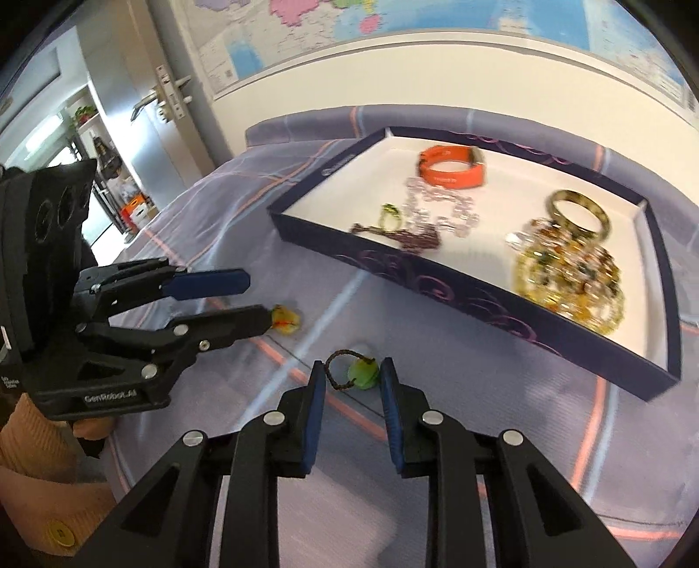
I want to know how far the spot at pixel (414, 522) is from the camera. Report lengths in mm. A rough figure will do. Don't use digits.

Eighty-two millimetres

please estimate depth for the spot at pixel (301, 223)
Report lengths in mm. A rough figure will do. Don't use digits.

One hundred seventy-five millimetres

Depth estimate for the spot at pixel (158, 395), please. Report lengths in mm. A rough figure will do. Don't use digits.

Eighty millimetres

